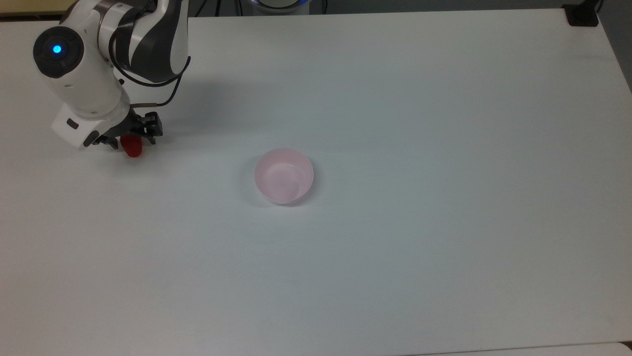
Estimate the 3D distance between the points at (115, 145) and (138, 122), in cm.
12.6
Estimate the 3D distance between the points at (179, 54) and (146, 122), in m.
0.221
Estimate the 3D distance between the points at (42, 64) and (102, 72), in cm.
7.5
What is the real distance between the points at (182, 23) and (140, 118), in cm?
24.3
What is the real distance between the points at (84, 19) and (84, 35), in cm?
3.6
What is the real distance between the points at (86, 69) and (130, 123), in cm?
19.6
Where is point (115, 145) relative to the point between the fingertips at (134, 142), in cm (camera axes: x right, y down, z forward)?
-3.3, 0.8, -1.4
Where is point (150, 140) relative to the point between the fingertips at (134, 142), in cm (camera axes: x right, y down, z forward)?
4.2, -0.1, -1.9
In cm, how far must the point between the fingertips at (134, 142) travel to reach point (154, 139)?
4.9
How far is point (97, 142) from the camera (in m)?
0.868
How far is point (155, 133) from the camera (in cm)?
87.9
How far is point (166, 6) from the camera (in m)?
0.650
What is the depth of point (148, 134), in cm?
88.0
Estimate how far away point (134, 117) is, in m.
0.803
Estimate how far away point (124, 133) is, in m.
0.799
